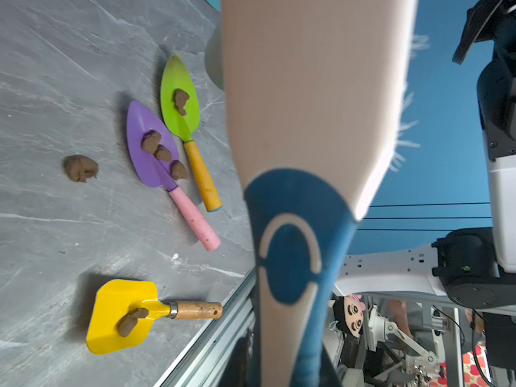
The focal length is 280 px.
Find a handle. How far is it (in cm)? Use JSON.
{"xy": [203, 178], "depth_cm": 40.9}
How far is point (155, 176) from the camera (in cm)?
36.4
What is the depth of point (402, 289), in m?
0.442
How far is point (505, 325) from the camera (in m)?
0.821
